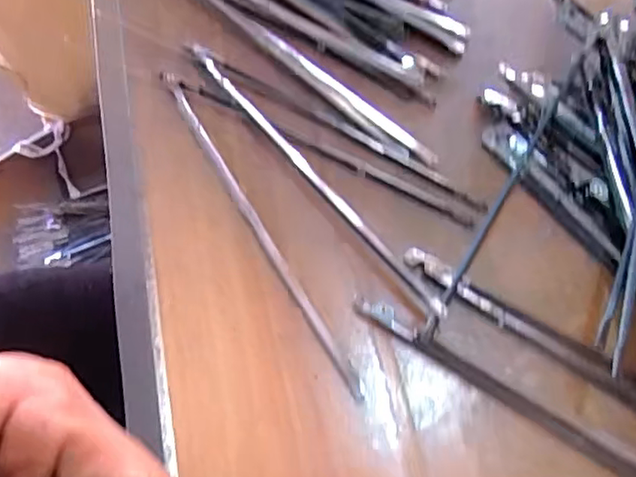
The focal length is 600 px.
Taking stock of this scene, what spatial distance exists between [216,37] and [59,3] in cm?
57.1

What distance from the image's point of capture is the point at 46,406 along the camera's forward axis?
14.6 cm

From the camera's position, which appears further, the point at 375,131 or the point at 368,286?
the point at 375,131

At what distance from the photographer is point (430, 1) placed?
323mm

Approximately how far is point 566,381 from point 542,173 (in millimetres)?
91

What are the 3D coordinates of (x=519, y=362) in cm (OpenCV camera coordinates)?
(7.7, 4.7, 22.5)

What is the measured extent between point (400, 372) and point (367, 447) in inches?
1.23

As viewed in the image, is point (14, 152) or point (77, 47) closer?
point (77, 47)

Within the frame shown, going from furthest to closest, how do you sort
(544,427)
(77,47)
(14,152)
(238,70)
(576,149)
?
(14,152) → (77,47) → (238,70) → (576,149) → (544,427)

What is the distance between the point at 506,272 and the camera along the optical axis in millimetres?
251

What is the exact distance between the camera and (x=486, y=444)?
0.696 ft

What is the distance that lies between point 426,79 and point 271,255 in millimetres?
121

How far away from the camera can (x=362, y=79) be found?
11.73 inches

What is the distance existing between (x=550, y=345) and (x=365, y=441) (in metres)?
0.08

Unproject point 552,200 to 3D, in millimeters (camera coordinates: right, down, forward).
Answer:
(100, -16, 257)

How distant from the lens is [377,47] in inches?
12.04

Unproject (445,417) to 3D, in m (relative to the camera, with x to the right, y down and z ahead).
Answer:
(0.048, 0.067, 0.218)

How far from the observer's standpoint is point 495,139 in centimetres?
27.2

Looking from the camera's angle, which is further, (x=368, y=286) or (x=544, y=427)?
(x=368, y=286)

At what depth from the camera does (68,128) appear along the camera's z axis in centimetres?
96.2

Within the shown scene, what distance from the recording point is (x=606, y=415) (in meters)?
0.21

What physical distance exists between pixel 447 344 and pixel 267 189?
0.347ft

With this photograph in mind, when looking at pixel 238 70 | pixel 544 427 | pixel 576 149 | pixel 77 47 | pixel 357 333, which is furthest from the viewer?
pixel 77 47
